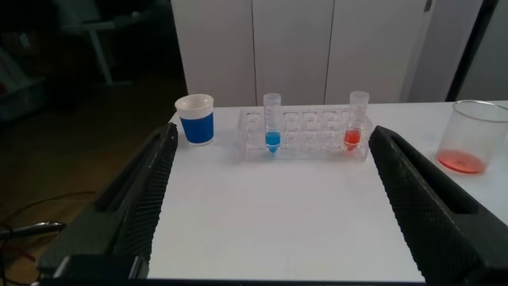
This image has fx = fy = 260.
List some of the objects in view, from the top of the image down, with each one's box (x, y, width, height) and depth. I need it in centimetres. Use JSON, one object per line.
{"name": "white cabinet", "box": [252, 0, 82, 106], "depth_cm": 132.3}
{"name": "white cabinet", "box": [325, 0, 101, 104], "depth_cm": 117.6}
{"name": "white cabinet", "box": [171, 0, 85, 106], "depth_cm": 124.3}
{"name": "tube with red liquid", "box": [344, 91, 26, 60], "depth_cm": 42.6}
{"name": "tube with blue liquid", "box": [264, 93, 17, 60], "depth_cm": 43.8}
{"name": "blue and white paper cup", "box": [175, 94, 39, 51], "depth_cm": 49.6}
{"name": "clear beaker", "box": [436, 100, 72, 75], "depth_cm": 39.6}
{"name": "white desk", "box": [148, 102, 360, 179], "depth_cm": 38.3}

